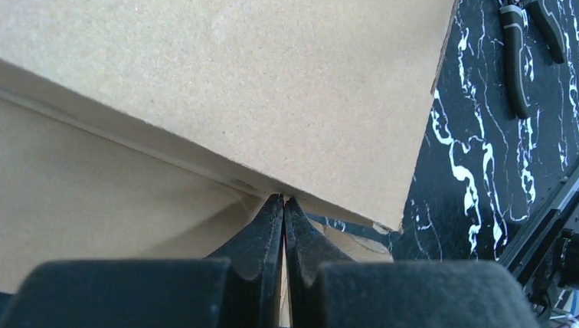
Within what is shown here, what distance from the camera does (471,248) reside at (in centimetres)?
28.4

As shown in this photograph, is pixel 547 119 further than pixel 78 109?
Yes

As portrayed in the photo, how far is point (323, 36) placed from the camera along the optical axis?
4.36 inches

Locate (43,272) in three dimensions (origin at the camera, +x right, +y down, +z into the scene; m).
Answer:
(-0.025, 0.011, 0.033)

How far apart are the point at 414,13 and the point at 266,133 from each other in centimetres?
8.4

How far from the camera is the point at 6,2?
0.223 feet

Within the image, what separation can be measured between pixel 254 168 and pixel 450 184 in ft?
0.699

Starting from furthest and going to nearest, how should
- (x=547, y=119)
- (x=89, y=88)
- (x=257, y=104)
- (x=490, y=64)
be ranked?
1. (x=547, y=119)
2. (x=490, y=64)
3. (x=257, y=104)
4. (x=89, y=88)

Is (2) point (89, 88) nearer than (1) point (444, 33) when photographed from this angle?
Yes

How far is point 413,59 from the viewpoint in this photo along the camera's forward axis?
135 mm

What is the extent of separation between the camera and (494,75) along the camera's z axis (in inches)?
11.63

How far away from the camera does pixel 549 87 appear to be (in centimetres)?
36.3

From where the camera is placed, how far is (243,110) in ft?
0.322

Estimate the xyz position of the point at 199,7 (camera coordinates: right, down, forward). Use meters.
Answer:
(-0.024, -0.042, 0.089)

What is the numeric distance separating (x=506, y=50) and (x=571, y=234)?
23.0 centimetres

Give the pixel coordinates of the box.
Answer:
(199,77)

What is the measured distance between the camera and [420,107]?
13.8 cm

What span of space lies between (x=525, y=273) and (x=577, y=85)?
0.819 feet
